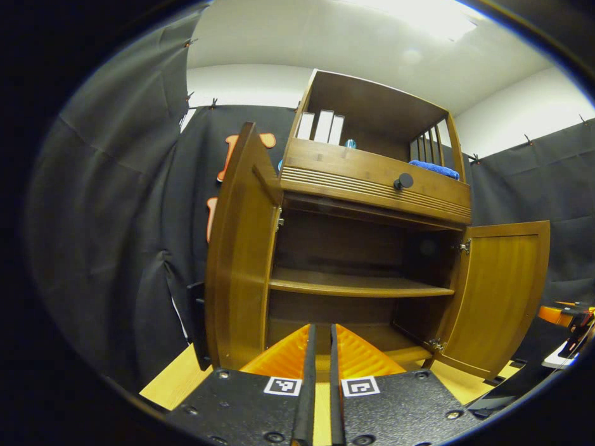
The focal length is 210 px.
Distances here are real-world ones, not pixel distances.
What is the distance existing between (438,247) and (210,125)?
1310 mm

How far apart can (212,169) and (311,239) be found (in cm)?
69.2

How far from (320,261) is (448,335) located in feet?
1.675

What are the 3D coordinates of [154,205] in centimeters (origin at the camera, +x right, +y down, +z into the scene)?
(-76.6, -10.6, 87.7)

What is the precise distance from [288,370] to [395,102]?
0.913 m

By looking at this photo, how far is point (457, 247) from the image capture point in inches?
16.26

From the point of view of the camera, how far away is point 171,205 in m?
0.943

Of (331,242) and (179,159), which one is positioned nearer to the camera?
(331,242)

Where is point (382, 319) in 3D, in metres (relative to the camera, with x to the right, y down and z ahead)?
(0.338, 0.458, 0.697)

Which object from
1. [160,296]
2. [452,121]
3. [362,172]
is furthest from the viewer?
[160,296]

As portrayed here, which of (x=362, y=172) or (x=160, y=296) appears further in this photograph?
(x=160, y=296)

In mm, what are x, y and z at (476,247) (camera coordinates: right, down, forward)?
(422, 66, 341)

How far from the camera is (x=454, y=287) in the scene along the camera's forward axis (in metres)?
0.391

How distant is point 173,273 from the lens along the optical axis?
955 millimetres

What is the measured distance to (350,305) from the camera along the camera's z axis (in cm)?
69.7

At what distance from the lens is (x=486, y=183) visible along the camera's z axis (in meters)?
0.704

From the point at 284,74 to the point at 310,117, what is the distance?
3.920 feet

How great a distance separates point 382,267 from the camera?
0.720 metres

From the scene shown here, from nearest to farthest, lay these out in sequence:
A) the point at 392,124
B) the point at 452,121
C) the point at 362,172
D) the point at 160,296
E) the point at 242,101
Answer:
1. the point at 362,172
2. the point at 452,121
3. the point at 392,124
4. the point at 160,296
5. the point at 242,101

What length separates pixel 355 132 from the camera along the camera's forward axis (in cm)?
81.8

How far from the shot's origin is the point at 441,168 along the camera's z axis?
17.35 inches

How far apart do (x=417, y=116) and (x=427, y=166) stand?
423 millimetres
